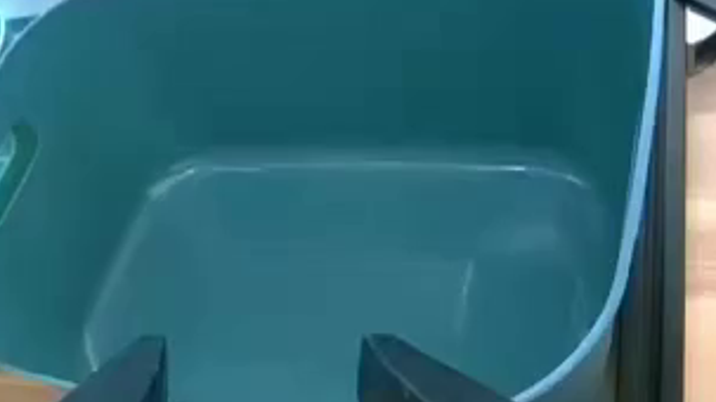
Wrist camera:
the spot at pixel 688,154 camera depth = 35.0 centimetres
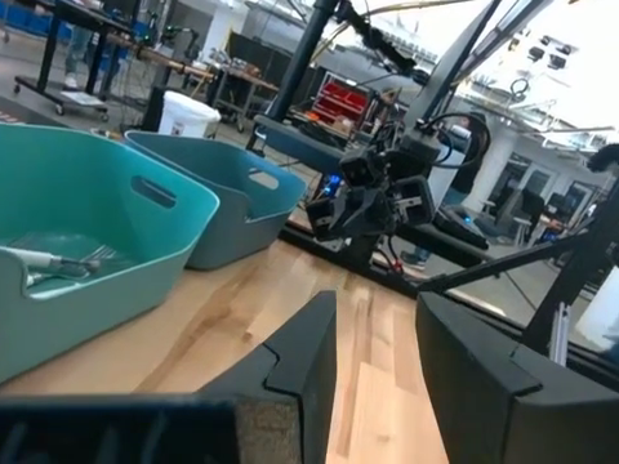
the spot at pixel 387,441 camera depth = 37.4 centimetres
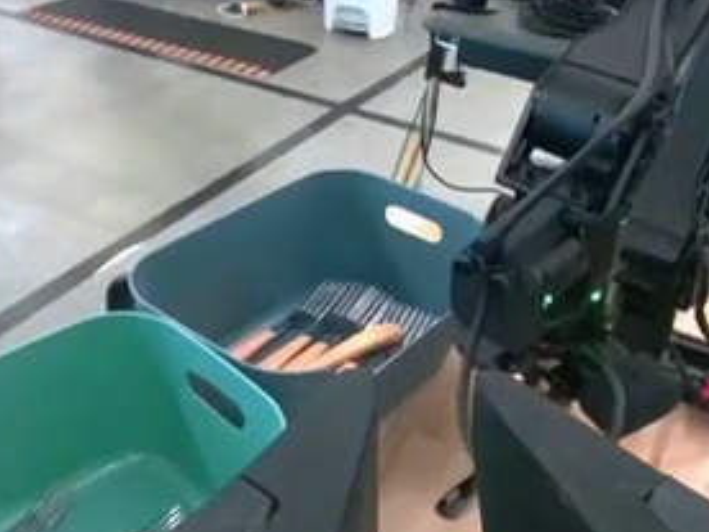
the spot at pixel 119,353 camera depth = 56.7 centimetres
